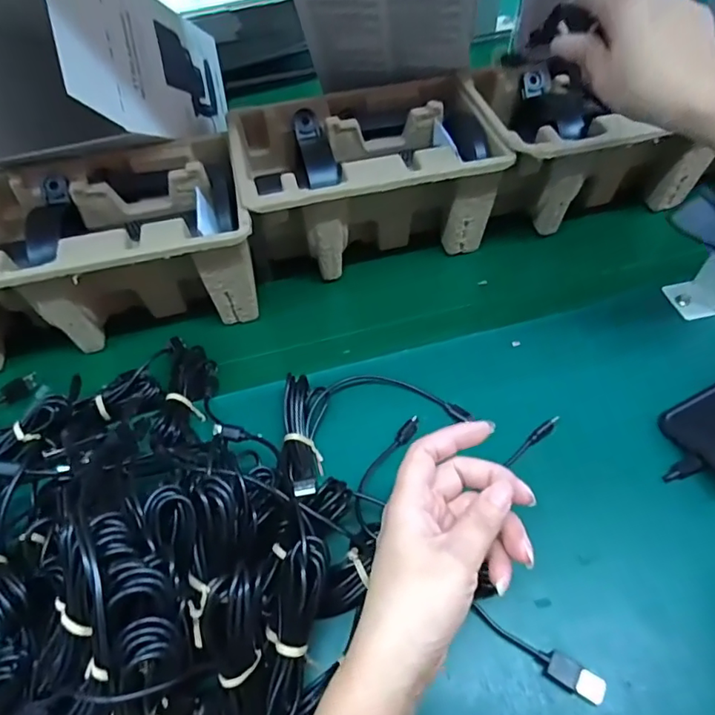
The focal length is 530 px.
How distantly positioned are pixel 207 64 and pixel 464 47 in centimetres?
26.7

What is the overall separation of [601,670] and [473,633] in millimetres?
72

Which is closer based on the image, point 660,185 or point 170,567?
point 170,567

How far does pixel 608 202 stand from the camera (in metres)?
0.55

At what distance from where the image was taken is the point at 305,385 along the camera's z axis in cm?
41.5

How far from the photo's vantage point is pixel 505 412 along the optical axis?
436mm

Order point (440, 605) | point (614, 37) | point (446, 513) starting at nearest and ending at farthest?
point (440, 605), point (446, 513), point (614, 37)

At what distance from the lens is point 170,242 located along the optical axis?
38.7cm

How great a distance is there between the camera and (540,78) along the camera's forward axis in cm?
49.7

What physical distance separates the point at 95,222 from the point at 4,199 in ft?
0.28

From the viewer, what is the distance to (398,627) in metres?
0.24

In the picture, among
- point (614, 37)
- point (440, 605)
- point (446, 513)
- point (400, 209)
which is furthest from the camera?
point (400, 209)

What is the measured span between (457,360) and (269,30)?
1.760ft

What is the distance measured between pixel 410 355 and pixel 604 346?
6.48 inches

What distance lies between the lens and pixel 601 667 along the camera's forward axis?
30.2 cm

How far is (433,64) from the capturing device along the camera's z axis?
492 mm

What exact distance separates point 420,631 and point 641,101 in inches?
13.00

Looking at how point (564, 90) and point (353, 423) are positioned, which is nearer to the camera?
point (353, 423)

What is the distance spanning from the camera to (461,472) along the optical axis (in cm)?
30.6

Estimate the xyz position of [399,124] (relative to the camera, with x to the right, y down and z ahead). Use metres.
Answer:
(0.040, -0.224, 0.508)

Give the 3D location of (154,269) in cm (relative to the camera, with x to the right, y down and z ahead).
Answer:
(-17.2, -7.4, 44.8)

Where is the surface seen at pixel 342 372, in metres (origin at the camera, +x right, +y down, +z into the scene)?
(-0.012, 0.012, 0.426)

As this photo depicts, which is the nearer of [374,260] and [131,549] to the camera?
[131,549]
